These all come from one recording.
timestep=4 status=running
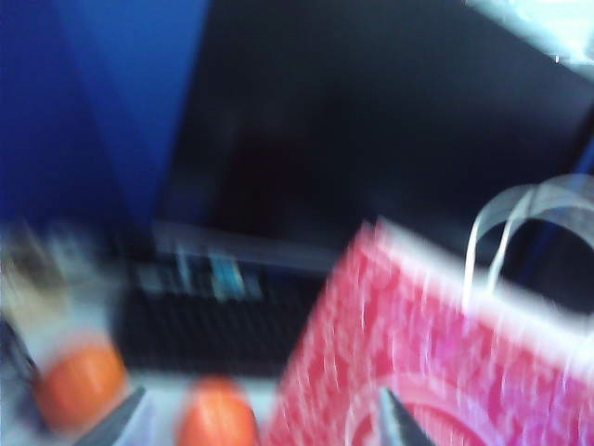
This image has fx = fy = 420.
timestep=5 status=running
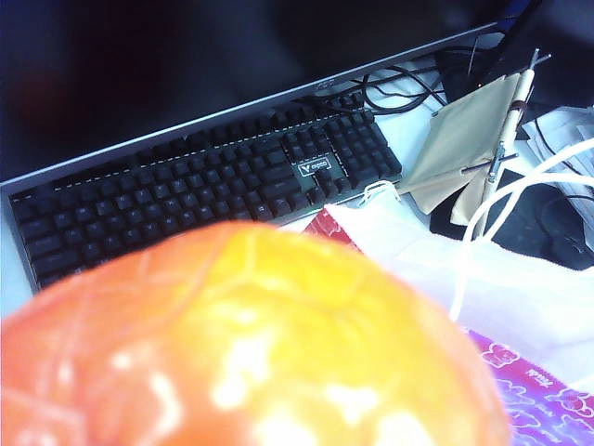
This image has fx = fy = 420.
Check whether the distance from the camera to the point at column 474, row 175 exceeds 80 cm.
no
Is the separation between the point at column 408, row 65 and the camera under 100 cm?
yes
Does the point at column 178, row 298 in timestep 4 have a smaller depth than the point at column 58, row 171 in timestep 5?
no
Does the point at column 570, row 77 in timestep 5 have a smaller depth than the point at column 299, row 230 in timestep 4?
no
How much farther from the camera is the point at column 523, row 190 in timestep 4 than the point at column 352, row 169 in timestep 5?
12.0 cm
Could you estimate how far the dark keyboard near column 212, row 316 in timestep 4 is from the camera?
54.4 cm
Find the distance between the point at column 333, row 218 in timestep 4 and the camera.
53.9 cm
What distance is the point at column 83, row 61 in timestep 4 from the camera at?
55.0 cm
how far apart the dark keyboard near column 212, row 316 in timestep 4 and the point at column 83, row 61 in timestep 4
37.0 cm
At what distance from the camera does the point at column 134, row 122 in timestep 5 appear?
33.6 cm
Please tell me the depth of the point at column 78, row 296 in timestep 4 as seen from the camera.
55.0 cm
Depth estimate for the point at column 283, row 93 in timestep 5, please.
42.3 cm
